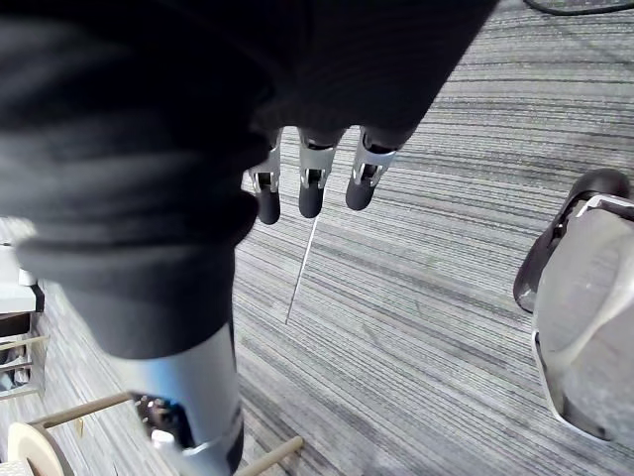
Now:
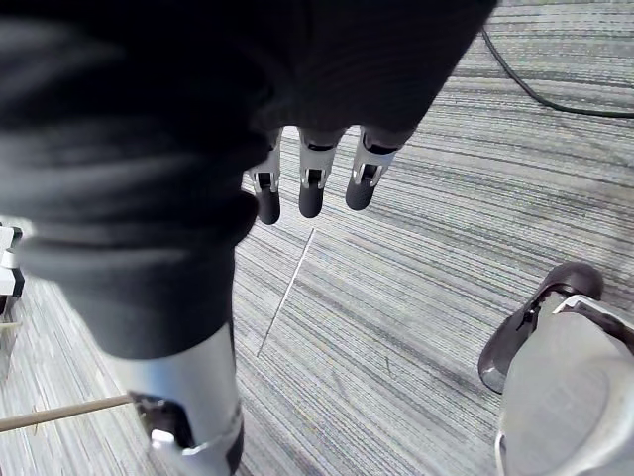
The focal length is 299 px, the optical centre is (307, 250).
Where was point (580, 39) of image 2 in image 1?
out of view
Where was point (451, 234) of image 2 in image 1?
[467, 165]
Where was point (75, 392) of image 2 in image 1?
[113, 389]
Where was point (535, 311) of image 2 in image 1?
[563, 225]
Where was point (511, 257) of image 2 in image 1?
[533, 177]
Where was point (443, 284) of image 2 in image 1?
[465, 217]
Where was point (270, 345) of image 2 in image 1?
[297, 311]
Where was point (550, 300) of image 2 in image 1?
[576, 209]
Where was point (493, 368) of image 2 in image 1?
[529, 291]
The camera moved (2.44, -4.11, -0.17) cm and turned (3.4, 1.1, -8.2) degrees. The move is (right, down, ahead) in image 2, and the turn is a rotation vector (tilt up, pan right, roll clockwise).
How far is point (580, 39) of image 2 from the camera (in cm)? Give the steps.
Same point in image 1: out of view, so can't triangulate
Depth by eye ≈ 40.6 cm
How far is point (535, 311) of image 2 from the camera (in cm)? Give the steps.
Same point in image 1: (563, 225)
Lens distortion: small
Corrected for the turn = (563, 225) rotated by (-3.4, -1.1, 8.2) degrees = (553, 279)
Shift in y = 279 - 311 = -32 px
Pixels from centre = 279 - 250 = 29 px
Depth = (focal length * move down - pixels from centre * move ahead) / shift = (299 * (-4.11) - 29 * (-0.17)) / (-32) = (-1228.89 - (-4.93)) / (-32) = -1223.96 / (-32) = 38.2 cm
